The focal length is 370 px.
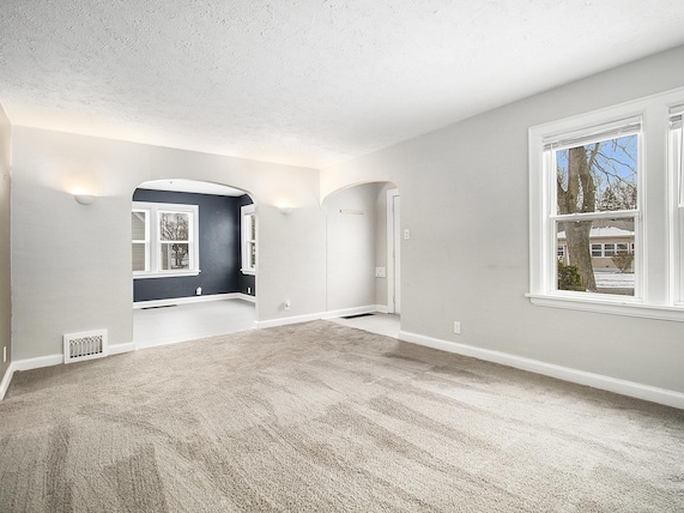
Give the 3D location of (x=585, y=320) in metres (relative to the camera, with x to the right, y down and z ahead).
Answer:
(2.13, 0.56, 3.20)

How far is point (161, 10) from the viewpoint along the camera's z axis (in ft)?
7.24

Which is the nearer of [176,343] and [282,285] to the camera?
[176,343]

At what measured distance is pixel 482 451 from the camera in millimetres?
2214

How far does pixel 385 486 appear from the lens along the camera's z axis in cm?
191

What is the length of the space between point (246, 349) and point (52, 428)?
85.0 inches

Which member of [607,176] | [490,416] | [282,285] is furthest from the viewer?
[282,285]

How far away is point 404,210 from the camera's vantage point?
4.87m

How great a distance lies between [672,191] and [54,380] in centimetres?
560

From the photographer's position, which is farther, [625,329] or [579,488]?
[625,329]

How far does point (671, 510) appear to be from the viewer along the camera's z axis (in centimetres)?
168

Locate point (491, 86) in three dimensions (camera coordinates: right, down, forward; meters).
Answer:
(1.34, -1.51, 3.28)

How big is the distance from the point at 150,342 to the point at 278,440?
3.42m

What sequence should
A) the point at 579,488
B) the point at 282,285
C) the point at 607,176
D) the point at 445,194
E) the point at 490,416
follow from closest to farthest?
the point at 579,488, the point at 490,416, the point at 607,176, the point at 445,194, the point at 282,285

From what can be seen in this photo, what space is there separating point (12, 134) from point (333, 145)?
3.56 metres

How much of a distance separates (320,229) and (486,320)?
11.0ft

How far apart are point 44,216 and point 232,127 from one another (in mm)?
2290

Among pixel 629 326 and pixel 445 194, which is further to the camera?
pixel 445 194

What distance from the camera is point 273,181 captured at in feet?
19.4

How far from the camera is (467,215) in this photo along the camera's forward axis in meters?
4.11

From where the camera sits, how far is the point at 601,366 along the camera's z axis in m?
3.09

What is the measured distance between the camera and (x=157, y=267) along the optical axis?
8484mm

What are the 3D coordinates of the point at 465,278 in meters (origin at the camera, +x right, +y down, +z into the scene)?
(1.40, 0.25, 4.15)
